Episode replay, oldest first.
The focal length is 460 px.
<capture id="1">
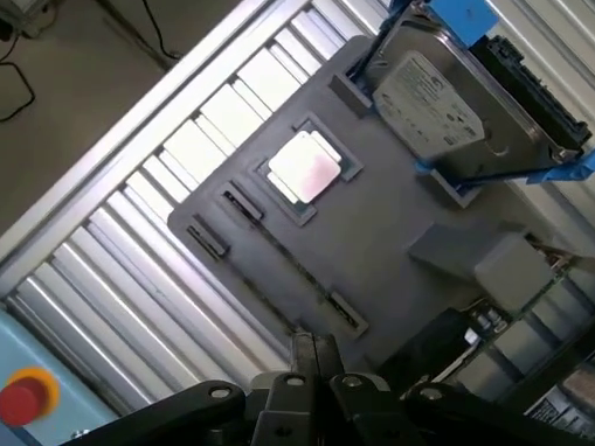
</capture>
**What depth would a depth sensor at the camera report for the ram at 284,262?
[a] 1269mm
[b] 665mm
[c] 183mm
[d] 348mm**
[d] 348mm

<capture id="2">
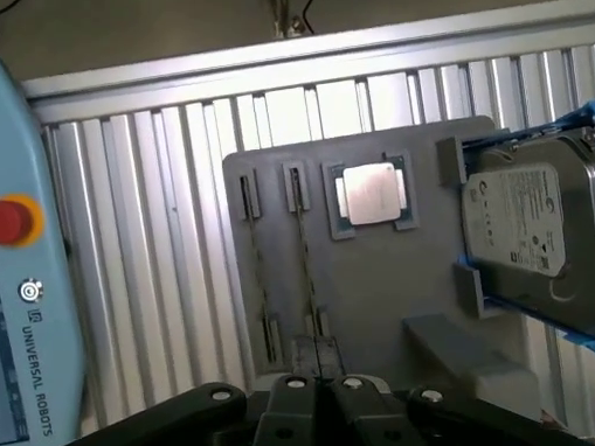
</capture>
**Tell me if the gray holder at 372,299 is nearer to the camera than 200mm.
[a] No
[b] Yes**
[a] No

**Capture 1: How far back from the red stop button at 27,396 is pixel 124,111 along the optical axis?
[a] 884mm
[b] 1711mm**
[a] 884mm

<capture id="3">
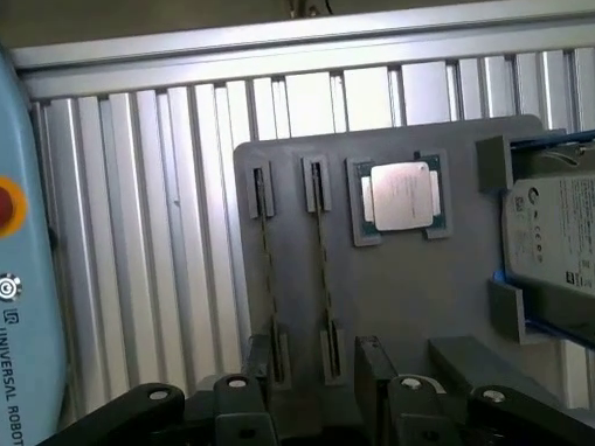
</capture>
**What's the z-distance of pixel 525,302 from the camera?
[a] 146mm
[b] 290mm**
[b] 290mm

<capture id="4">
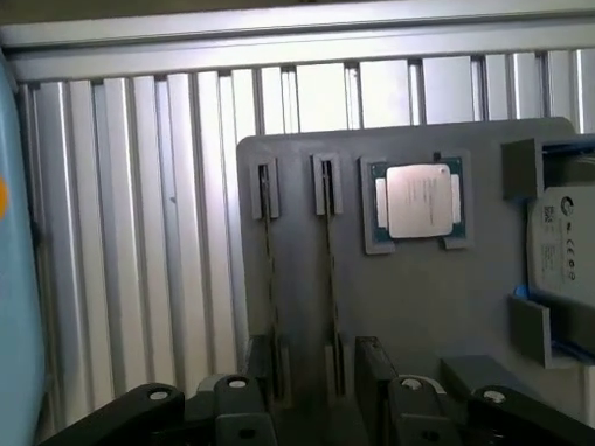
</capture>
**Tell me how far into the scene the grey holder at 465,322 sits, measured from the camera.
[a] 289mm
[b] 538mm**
[a] 289mm

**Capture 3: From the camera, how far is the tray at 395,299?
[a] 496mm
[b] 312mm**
[b] 312mm

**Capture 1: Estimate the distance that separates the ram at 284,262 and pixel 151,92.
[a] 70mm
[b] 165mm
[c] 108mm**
[b] 165mm

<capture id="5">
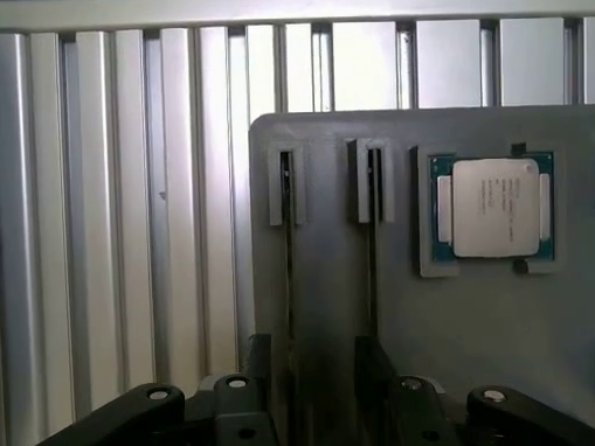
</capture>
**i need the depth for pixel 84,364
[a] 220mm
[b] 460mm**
[a] 220mm

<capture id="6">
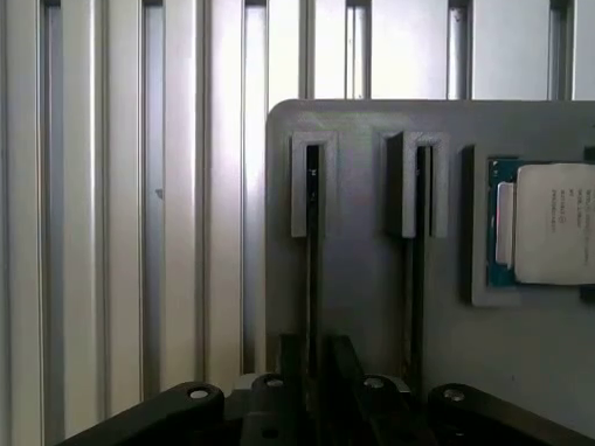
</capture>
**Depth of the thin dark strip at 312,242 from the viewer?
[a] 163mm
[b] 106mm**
[a] 163mm

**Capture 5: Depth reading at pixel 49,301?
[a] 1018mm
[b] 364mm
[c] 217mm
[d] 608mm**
[c] 217mm

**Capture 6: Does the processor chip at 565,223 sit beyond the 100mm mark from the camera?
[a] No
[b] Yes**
[b] Yes

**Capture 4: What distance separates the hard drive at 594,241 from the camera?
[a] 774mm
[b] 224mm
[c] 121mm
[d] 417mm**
[b] 224mm

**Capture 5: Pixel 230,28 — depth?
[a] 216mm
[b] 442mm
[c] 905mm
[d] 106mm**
[a] 216mm

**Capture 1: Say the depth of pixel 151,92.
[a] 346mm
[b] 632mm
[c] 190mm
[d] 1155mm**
[a] 346mm

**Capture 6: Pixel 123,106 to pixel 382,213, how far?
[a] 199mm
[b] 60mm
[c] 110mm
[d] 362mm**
[c] 110mm

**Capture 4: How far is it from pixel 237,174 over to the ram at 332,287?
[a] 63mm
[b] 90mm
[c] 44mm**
[b] 90mm

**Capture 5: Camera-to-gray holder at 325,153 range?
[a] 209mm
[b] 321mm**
[a] 209mm

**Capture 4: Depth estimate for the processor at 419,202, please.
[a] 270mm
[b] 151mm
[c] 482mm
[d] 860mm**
[a] 270mm

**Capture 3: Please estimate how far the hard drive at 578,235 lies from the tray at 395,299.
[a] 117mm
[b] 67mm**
[a] 117mm

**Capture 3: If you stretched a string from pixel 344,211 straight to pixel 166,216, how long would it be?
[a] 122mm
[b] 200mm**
[a] 122mm

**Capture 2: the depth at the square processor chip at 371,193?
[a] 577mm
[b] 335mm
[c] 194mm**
[b] 335mm

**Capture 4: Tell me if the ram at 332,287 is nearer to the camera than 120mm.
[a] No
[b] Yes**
[a] No

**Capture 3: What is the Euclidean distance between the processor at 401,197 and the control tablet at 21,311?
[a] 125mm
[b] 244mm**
[b] 244mm

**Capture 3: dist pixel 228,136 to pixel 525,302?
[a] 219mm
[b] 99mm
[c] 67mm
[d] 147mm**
[a] 219mm

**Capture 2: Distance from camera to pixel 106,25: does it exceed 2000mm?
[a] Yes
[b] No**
[b] No

